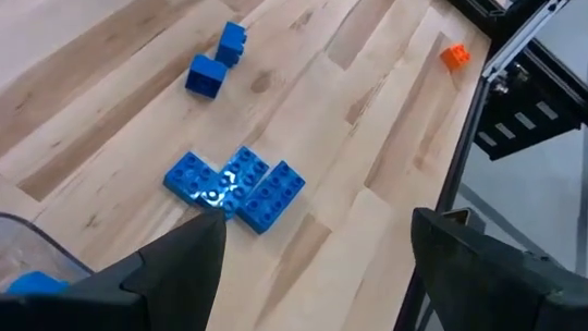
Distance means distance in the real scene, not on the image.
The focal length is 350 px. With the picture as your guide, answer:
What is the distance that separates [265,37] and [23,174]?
27.1 cm

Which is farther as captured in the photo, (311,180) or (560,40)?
(560,40)

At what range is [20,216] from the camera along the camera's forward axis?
0.249 metres

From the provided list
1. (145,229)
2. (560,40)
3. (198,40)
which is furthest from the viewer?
(560,40)

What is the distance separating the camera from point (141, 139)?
0.997ft

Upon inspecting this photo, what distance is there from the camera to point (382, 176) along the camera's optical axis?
0.402 meters

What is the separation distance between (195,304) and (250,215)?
8.75 inches

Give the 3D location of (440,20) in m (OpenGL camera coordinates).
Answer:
(0.237, 0.236, -0.570)

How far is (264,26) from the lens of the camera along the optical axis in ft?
1.339

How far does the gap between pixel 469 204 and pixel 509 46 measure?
51.00 inches

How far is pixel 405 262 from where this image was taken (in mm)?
372

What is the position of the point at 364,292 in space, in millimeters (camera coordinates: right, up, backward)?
(68, -122, -341)

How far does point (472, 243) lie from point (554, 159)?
8.400 feet

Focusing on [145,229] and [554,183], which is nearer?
[145,229]

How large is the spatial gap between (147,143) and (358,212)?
0.217 metres

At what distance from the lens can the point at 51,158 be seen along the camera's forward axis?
270 mm

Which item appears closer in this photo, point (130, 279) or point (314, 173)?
point (130, 279)

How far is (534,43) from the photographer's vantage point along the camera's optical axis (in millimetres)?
635

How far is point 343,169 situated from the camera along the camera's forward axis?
0.383 metres

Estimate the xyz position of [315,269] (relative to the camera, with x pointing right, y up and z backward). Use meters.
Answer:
(0.020, -0.097, -0.329)

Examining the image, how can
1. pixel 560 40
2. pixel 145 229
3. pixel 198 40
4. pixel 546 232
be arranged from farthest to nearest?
pixel 560 40, pixel 546 232, pixel 198 40, pixel 145 229

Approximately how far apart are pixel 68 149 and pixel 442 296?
29.1 centimetres

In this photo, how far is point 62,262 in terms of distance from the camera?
250mm
